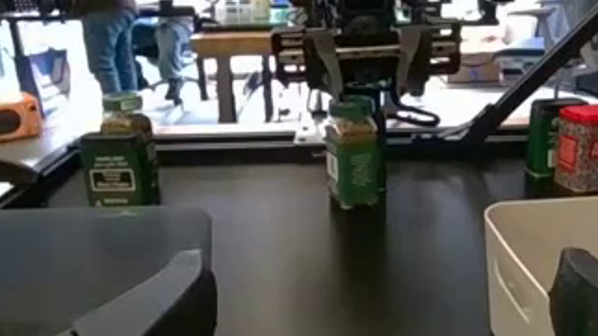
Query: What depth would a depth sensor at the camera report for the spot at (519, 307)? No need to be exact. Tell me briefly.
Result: It's 32 centimeters away.
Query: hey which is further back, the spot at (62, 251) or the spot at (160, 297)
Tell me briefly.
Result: It would be the spot at (62, 251).
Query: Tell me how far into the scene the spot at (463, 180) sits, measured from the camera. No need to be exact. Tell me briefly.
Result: About 58 centimeters.
